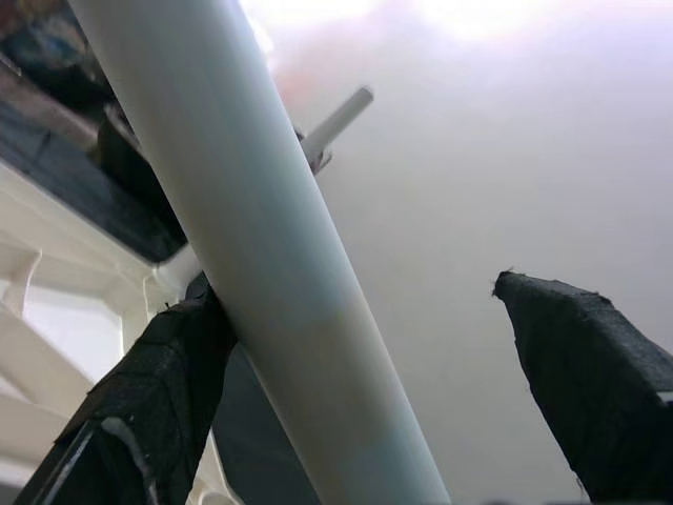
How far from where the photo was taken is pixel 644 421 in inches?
2.40

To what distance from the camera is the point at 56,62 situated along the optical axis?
93.5 cm

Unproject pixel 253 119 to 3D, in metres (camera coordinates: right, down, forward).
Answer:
(-0.016, -0.025, 0.080)

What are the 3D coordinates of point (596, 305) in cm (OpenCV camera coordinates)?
(4.7, 1.0, 7.8)

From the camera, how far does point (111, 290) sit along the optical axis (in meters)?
0.45

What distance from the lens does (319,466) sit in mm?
96

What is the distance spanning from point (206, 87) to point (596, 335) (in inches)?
3.13

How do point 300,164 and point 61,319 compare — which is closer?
point 300,164

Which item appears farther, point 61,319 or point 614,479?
point 61,319

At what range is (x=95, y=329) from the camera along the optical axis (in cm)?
38.4

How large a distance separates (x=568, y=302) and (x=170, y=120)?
0.08 meters

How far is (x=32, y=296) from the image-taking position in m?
0.34

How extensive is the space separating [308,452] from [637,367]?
6.7cm

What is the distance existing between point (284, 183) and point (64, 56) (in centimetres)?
112.6

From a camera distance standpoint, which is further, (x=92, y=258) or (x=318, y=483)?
(x=92, y=258)

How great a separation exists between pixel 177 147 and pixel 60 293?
37.7 centimetres

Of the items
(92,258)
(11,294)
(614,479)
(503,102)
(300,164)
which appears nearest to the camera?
(614,479)

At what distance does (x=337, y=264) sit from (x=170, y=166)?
0.04 metres

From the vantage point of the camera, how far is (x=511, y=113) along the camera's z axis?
2.716ft

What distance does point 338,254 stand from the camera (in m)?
0.09

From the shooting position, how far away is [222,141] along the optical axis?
0.08 metres

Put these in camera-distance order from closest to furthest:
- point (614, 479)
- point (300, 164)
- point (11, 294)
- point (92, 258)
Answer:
point (614, 479), point (300, 164), point (11, 294), point (92, 258)

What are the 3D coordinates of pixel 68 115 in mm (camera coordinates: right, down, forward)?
(-616, -314, 969)
